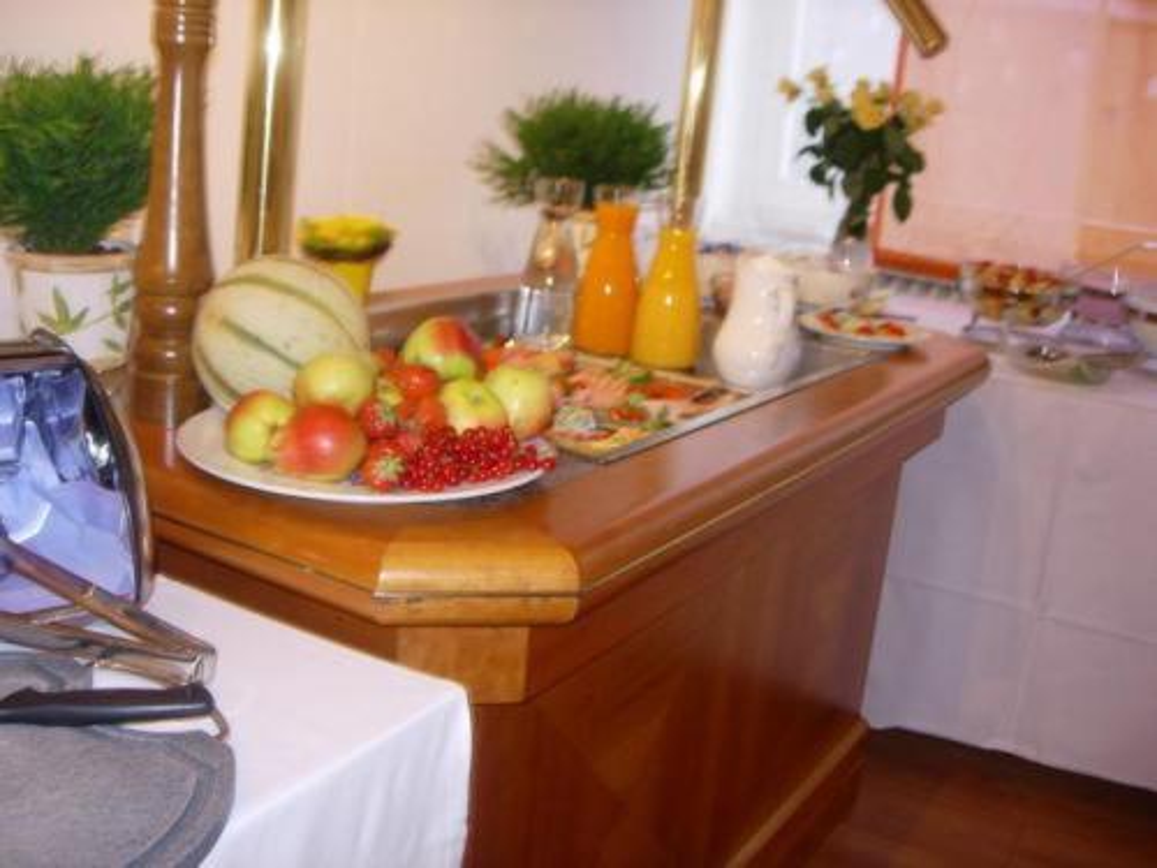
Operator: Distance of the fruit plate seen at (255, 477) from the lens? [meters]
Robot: 2.020 meters.
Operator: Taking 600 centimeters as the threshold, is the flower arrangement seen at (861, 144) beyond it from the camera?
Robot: No.
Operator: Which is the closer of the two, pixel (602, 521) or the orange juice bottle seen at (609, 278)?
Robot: Pixel (602, 521).
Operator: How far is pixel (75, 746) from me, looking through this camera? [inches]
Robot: 65.6 inches.
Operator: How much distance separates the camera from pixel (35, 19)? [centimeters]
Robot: 253.8 centimeters.
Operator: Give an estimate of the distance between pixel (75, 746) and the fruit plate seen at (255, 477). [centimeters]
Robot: 42.0 centimeters.
